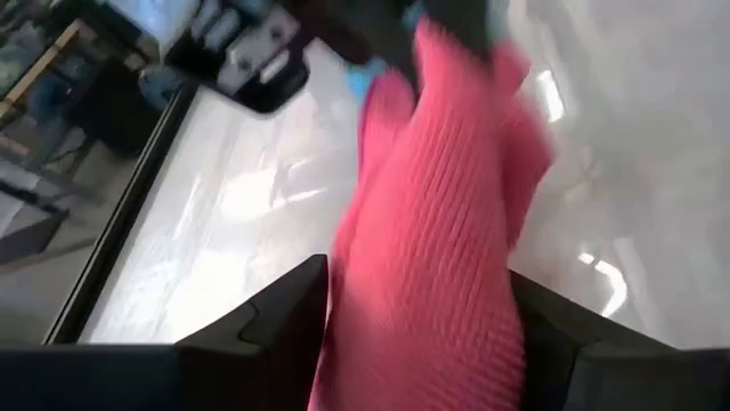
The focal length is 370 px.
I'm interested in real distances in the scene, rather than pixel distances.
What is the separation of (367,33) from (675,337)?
13.5 centimetres

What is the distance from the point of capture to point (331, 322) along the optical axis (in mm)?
88

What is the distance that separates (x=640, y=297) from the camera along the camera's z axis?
0.421 ft

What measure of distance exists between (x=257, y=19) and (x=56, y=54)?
3.83 meters

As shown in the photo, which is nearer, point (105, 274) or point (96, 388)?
point (96, 388)

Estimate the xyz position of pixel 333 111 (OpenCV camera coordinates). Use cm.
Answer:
(-2.7, -7.6, 28.9)

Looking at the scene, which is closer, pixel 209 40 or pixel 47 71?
pixel 209 40

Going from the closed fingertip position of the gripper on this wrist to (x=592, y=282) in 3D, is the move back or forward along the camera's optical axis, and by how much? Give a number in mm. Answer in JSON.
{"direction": "forward", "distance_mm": 29}

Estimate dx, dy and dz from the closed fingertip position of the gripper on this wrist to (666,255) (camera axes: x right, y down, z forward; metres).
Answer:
(0.097, -0.003, 0.021)

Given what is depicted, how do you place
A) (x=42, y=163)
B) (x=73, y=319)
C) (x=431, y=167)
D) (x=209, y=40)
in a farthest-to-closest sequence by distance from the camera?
(x=42, y=163) > (x=73, y=319) > (x=209, y=40) > (x=431, y=167)

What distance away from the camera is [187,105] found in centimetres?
46.7

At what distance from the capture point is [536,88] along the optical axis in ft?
0.65

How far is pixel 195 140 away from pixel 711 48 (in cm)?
41.5

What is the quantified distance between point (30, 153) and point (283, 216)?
346.4 centimetres

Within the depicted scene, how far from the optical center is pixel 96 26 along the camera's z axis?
3.38 m

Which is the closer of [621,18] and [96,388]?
[96,388]

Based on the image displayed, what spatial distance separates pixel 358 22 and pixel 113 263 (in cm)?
36.4

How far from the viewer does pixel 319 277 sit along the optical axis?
0.09 metres

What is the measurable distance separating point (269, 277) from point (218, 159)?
170 millimetres

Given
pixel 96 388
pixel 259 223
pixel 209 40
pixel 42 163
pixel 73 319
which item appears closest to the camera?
pixel 96 388

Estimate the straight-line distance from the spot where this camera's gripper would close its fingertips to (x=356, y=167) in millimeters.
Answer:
141

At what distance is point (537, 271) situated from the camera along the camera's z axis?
0.15 meters

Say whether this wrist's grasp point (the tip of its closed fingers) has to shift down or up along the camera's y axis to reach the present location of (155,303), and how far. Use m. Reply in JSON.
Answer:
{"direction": "down", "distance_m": 0.053}

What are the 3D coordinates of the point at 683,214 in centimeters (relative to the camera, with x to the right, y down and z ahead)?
(11.6, 0.2, 13.4)

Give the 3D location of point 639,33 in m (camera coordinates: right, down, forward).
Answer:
(0.137, -0.088, 0.184)

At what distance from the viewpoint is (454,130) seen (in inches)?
3.07

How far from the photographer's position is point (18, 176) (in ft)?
9.14
